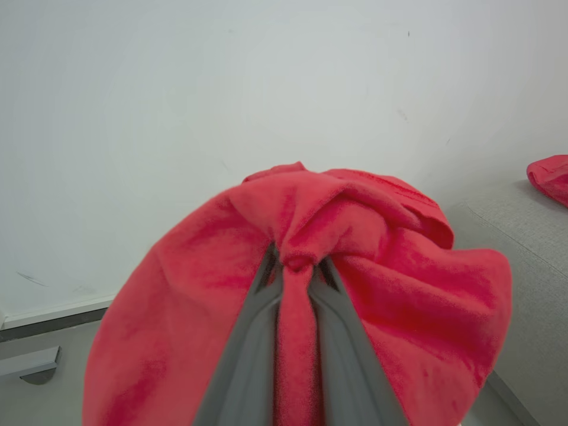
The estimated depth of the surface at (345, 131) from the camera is 66.8 centimeters.
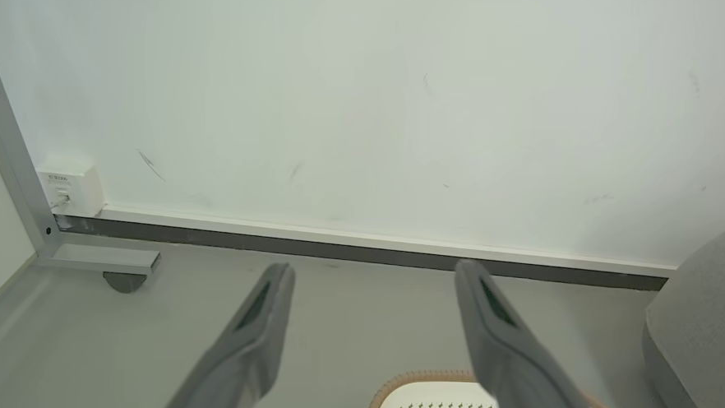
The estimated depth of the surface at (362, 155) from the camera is 72.3 centimeters.
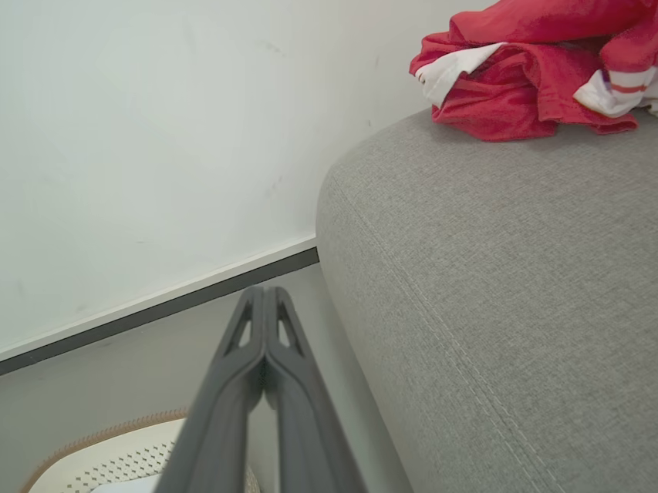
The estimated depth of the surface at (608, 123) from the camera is 28.5 centimeters.
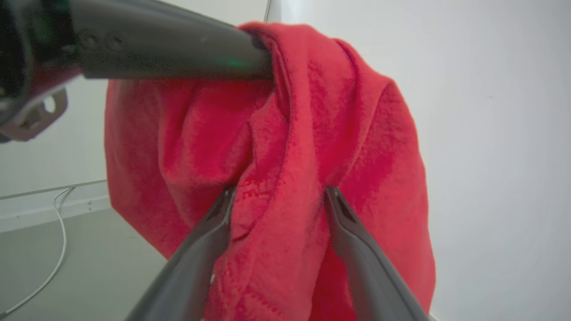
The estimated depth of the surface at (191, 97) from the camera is 9.3 centimeters.
